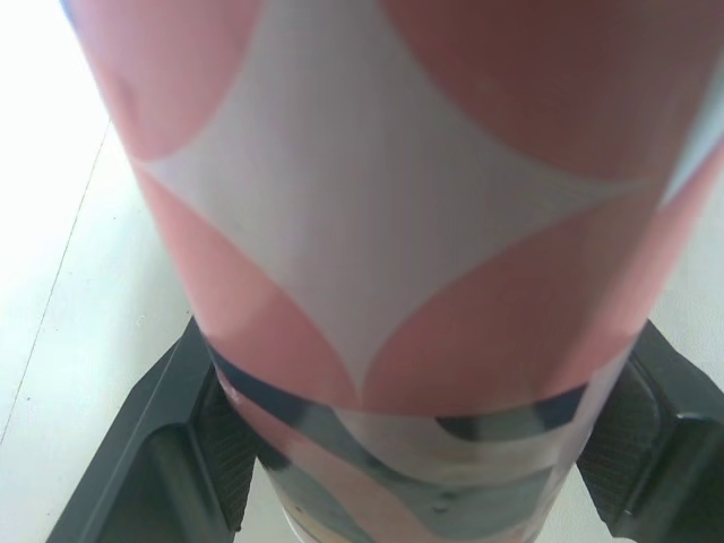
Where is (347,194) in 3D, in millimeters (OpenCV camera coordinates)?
(-2, -7, 43)

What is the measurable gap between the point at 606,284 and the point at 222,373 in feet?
0.17

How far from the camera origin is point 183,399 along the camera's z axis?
0.06m

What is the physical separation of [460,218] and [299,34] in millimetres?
22

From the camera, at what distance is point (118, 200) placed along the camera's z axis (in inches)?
6.00

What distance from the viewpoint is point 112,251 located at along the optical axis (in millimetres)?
145

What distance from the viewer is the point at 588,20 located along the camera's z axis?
0.04 meters

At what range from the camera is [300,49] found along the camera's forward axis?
0.04 metres

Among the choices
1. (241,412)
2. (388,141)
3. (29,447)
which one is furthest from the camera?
(29,447)

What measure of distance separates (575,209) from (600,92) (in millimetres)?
11

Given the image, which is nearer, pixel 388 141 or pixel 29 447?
pixel 388 141

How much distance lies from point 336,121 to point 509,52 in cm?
1.6

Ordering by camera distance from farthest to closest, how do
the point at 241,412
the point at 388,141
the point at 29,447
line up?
the point at 29,447 → the point at 241,412 → the point at 388,141

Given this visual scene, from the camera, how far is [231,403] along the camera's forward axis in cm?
6.4

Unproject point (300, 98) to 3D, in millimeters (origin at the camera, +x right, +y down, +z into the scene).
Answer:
(-6, -15, 40)

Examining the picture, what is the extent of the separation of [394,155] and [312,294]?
0.02 m

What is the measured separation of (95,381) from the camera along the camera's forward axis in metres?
0.13

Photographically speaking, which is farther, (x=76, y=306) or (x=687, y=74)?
(x=76, y=306)

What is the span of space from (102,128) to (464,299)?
0.560 ft

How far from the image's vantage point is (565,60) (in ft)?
0.12

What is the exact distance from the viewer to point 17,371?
13.7cm

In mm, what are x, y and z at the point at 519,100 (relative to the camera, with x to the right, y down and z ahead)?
(14, -15, 38)

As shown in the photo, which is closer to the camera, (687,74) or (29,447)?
(687,74)
